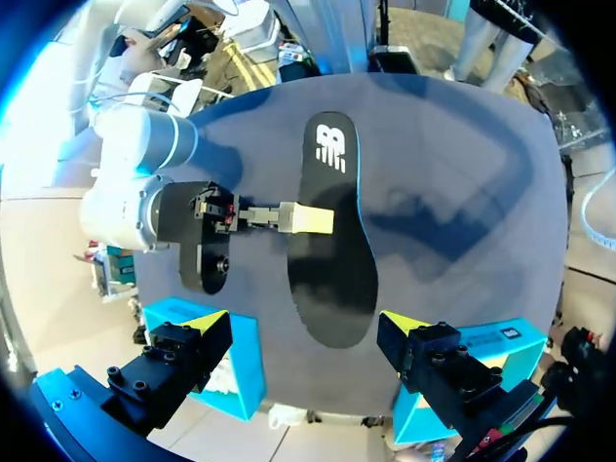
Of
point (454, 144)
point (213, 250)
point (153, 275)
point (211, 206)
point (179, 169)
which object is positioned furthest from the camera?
point (153, 275)

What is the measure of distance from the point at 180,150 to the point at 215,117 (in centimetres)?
33.9

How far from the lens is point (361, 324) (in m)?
0.19

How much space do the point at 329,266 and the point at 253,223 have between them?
0.08 m

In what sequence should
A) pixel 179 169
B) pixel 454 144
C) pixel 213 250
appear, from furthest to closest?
pixel 179 169 > pixel 454 144 > pixel 213 250

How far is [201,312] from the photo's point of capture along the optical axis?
50.9 cm

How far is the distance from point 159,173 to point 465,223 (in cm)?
95.8

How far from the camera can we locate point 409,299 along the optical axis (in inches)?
15.77

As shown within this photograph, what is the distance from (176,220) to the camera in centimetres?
17.1

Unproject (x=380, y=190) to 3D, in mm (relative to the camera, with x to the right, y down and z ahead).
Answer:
(154, -86, 413)

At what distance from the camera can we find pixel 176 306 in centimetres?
52.0

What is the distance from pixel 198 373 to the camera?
6.2 centimetres

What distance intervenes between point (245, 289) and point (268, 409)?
171.9cm

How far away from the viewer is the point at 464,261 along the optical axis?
14.30 inches

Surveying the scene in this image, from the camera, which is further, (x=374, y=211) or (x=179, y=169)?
(x=179, y=169)

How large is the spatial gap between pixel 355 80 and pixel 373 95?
6.6cm

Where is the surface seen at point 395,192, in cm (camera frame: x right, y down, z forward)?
(18.5, -8.2, 40.5)

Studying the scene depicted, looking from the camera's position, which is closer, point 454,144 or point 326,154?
point 326,154

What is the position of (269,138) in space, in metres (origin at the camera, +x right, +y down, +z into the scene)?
(-0.096, -0.232, 0.477)

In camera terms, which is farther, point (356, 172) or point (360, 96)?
point (360, 96)

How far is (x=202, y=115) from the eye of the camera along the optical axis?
1.776ft

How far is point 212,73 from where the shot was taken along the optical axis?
1455 mm

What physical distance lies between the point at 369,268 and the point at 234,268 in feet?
1.37
